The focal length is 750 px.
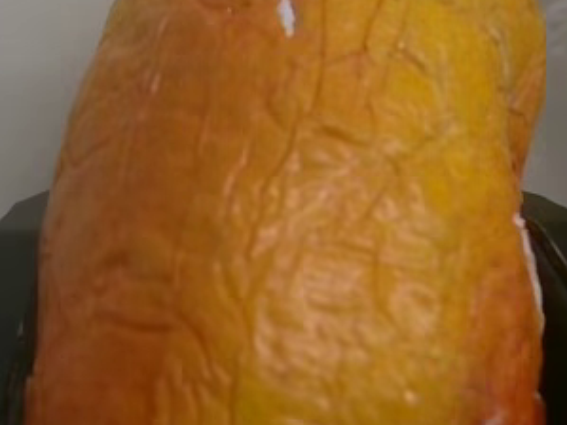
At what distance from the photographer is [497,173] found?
66 millimetres

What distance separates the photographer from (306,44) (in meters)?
0.060

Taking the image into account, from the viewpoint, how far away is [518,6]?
0.079 m

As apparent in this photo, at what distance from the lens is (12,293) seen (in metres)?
0.066

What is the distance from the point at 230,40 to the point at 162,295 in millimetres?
21

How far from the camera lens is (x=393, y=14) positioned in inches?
2.49

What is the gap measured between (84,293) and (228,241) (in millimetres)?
13

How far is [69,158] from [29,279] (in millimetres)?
12

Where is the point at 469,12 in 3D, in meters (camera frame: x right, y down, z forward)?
(0.017, -0.018, 0.069)

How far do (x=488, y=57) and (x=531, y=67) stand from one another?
0.016m

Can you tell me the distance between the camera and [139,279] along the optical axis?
57 mm

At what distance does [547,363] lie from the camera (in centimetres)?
7.3

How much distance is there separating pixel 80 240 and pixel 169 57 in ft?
0.055

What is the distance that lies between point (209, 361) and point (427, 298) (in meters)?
0.017

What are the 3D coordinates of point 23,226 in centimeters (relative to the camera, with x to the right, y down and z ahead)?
(-2.6, 0.2, 7.3)

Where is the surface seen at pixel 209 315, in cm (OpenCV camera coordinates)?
(-0.5, 0.7, 5.5)

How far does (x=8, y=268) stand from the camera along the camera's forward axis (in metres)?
0.068

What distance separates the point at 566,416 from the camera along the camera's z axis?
2.78 inches
